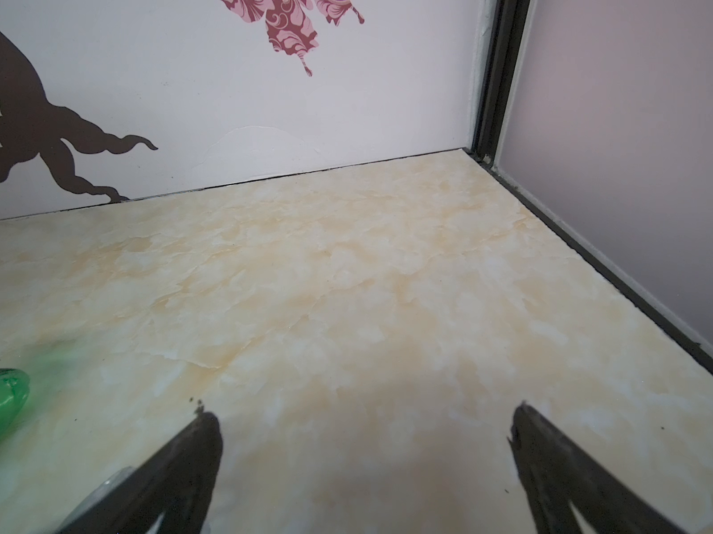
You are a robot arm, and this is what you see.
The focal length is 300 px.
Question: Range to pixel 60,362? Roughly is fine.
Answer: About 23cm

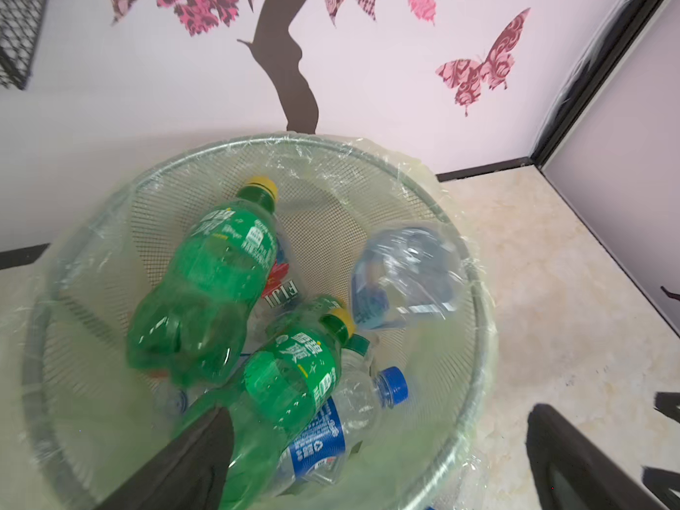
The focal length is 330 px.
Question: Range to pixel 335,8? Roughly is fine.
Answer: About 41cm

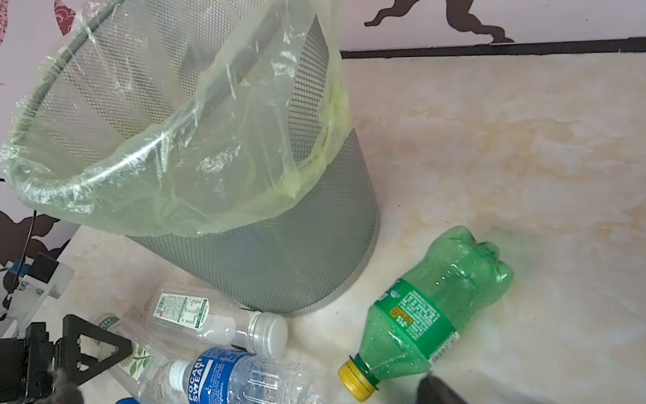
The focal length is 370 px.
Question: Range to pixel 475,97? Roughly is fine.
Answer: About 47cm

